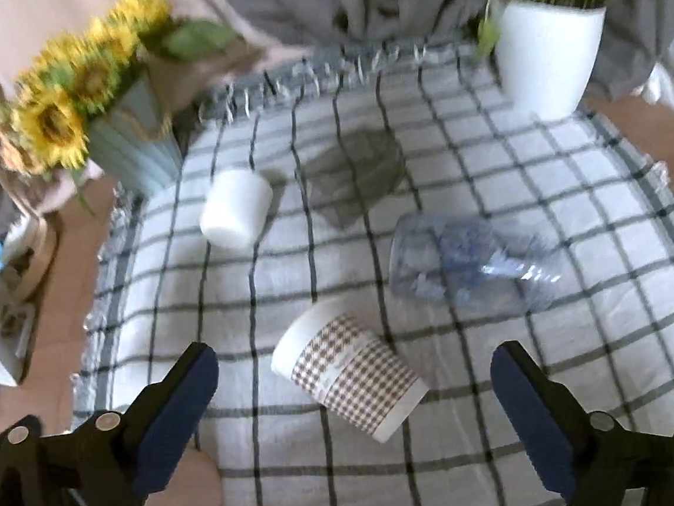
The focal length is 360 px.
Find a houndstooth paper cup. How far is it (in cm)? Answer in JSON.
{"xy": [352, 385], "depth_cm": 21.5}
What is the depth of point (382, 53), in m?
0.487
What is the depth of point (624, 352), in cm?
22.5
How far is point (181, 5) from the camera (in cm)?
38.6
